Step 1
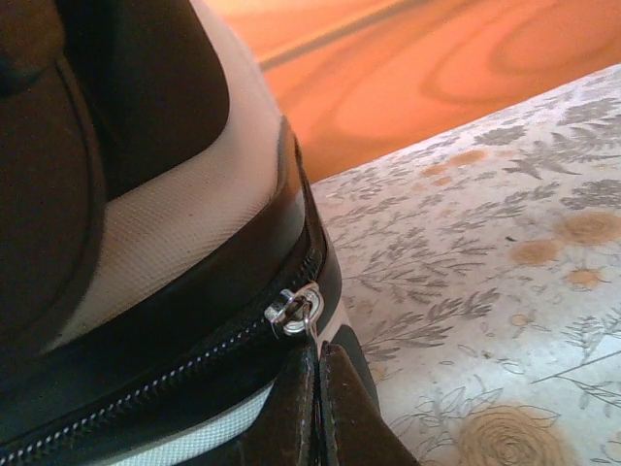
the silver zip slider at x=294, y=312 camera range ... 0.094 m
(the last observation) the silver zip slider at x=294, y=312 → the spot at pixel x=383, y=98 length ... 0.517 m
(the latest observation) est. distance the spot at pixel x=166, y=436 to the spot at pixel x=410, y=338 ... 0.173 m
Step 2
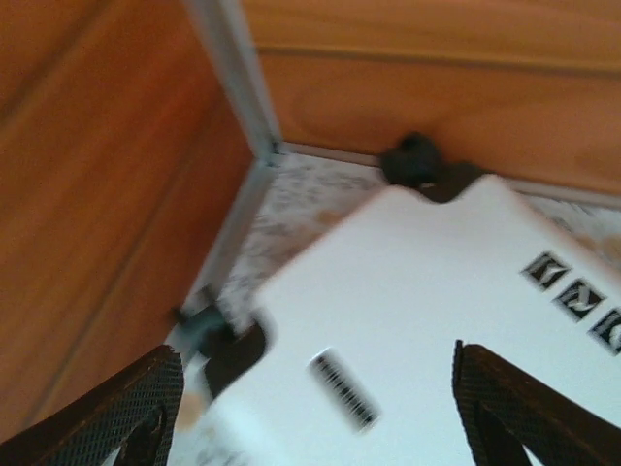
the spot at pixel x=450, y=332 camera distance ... 0.261 m
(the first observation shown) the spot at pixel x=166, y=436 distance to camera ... 0.085 m
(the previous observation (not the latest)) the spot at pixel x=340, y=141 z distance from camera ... 0.576 m
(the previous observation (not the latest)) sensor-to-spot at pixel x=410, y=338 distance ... 0.230 m
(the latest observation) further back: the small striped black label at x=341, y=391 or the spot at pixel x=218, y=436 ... the spot at pixel x=218, y=436
